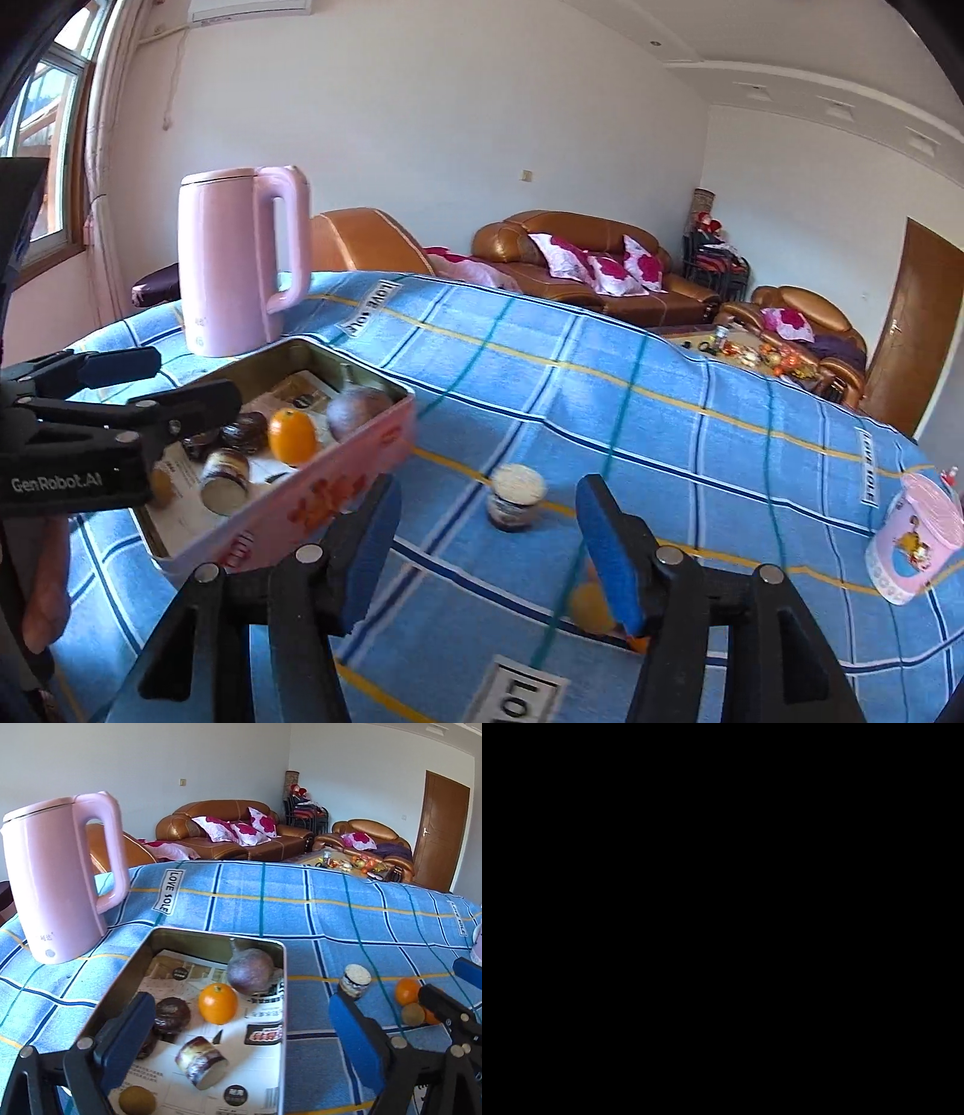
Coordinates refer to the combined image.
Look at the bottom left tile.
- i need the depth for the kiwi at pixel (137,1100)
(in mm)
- 113 millimeters.
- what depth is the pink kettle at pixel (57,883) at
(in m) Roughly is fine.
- 0.22 meters.
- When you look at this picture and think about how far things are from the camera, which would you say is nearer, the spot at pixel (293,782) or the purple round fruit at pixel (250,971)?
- The purple round fruit at pixel (250,971).
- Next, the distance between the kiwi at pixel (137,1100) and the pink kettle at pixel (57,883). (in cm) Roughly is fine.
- 26 centimeters.
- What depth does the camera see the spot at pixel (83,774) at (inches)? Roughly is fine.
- 56 inches.
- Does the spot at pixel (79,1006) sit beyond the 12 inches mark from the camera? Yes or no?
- No.
